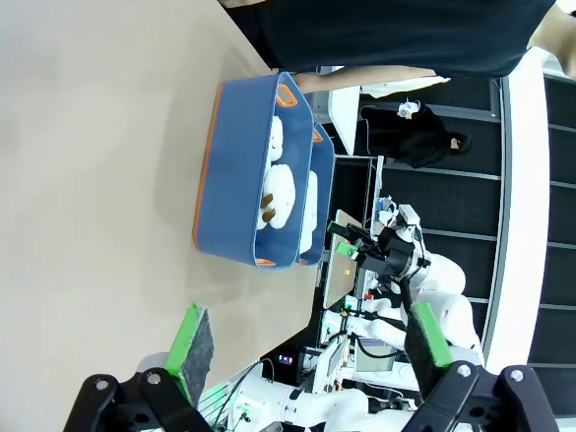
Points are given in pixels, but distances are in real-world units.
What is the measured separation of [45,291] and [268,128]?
0.318 m

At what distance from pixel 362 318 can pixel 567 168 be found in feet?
10.924

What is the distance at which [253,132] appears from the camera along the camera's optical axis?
0.453 m

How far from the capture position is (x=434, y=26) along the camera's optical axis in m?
0.592

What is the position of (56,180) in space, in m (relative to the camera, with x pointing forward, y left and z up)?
(0.259, 0.197, 0.030)

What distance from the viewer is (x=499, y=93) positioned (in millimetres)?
3671

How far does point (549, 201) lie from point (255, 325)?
4.157 m

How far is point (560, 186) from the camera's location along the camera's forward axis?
334.7 cm

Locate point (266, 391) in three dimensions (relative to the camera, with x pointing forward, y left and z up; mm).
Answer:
(980, 66, -524)

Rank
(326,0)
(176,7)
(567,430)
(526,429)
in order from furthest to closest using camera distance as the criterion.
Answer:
(567,430) → (326,0) → (176,7) → (526,429)

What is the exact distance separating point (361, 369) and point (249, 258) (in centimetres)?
300.0

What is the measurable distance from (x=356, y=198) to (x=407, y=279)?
3.631 metres

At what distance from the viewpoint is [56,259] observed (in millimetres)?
267

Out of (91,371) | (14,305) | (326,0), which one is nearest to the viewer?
(14,305)

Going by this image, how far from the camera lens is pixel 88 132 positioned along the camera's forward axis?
0.285 metres

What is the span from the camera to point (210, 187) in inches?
18.57

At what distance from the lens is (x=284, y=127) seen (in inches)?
25.54

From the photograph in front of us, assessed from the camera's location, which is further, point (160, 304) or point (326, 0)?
point (326, 0)

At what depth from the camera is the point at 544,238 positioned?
3428 mm

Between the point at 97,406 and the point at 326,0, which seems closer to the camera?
the point at 97,406

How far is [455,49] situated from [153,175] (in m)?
0.637

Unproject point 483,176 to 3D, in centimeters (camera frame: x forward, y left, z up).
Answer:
(380.4, -233.6, 47.0)

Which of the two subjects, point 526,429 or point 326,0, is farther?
point 326,0
